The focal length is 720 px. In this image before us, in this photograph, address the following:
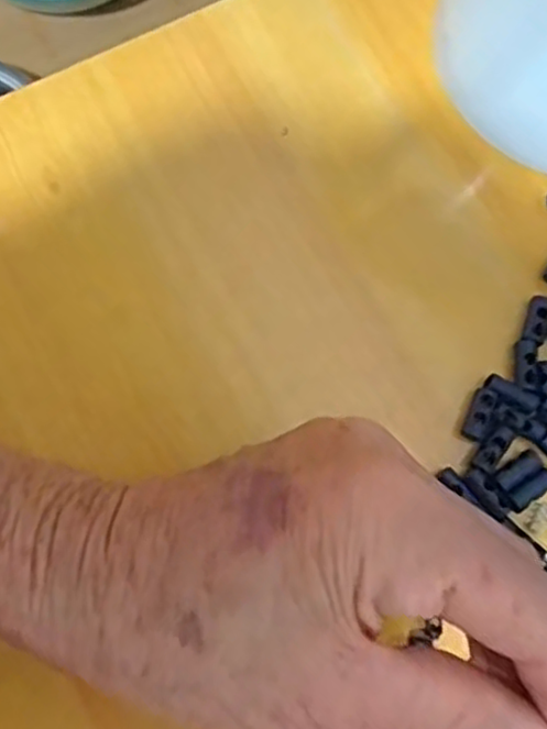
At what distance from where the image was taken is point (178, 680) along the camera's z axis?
0.155 metres

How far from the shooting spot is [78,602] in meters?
0.160

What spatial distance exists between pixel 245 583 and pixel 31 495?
0.190 ft

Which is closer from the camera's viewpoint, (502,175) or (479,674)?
(479,674)

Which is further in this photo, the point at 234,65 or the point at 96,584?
the point at 234,65

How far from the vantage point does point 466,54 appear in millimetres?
273

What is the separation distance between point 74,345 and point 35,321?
0.055 feet

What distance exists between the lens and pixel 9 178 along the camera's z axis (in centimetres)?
26.1

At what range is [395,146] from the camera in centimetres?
28.9

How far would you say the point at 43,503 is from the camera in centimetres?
17.3

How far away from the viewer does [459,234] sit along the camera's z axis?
288 millimetres

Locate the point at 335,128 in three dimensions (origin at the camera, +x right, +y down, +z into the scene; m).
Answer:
(0.024, -0.095, 0.285)

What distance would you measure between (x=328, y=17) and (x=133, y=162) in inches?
4.14

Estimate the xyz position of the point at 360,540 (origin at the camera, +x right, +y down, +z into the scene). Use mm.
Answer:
(17, 35, 152)

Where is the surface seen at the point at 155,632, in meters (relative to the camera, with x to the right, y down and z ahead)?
(-0.025, 0.056, 0.155)

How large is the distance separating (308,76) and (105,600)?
0.217 metres

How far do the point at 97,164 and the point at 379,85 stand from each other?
12.0cm

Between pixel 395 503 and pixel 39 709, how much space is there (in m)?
0.151

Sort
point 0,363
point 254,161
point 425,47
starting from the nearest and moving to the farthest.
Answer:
1. point 0,363
2. point 254,161
3. point 425,47

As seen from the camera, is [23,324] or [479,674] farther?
[23,324]

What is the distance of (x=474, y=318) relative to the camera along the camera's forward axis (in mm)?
282

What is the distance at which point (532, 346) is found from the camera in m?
0.276

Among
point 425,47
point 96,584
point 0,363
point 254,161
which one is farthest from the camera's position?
point 425,47
